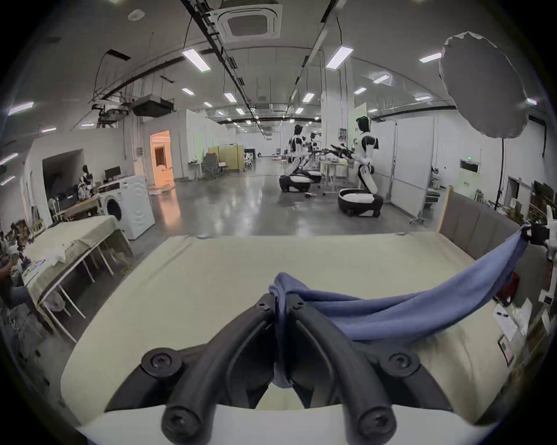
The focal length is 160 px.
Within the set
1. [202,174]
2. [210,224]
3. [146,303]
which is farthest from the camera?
[202,174]

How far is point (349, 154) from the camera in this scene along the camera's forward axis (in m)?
1.99

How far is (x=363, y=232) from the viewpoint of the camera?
1.96m

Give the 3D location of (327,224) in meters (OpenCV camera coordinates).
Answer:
(0.665, 0.025, 2.194)

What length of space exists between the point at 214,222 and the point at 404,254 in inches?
91.16

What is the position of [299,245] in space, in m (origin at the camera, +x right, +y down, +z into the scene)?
(0.110, 0.117, 0.851)

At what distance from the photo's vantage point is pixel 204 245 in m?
0.84

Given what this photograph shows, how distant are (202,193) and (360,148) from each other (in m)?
3.80

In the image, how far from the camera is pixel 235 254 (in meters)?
0.78

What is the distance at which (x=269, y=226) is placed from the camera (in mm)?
2191

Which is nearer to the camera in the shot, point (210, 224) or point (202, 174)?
point (210, 224)

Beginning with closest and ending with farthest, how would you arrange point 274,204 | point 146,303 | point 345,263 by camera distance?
point 146,303 < point 345,263 < point 274,204

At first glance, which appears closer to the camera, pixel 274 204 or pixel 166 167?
pixel 274 204

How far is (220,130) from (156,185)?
3.72 metres

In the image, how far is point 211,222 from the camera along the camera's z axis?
236.8cm

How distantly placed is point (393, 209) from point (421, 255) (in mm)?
2532

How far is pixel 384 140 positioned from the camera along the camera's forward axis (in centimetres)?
281.7

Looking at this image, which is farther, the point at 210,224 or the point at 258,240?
the point at 210,224

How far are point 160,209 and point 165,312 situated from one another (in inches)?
134.48

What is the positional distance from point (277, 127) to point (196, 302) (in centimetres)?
765.8

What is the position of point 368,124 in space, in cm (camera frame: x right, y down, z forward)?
(135.0, -148.3, 195.3)

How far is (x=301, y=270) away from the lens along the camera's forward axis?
0.67 meters

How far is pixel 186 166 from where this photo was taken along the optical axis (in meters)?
5.72
